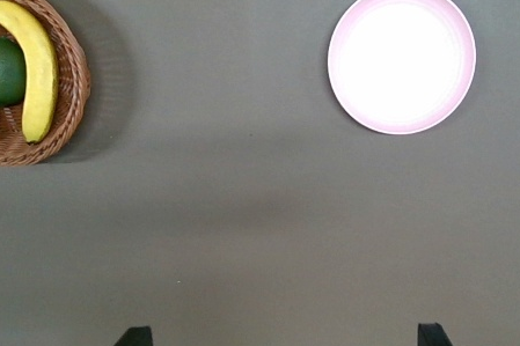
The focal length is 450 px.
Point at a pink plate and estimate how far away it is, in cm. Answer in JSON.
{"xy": [401, 51], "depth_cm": 60.8}
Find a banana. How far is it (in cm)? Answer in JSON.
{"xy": [17, 21], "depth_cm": 55.6}
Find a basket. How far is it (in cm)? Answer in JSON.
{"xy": [5, 148], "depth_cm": 63.4}
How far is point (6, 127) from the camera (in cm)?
64.5
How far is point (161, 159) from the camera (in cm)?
66.6
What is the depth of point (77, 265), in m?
0.711
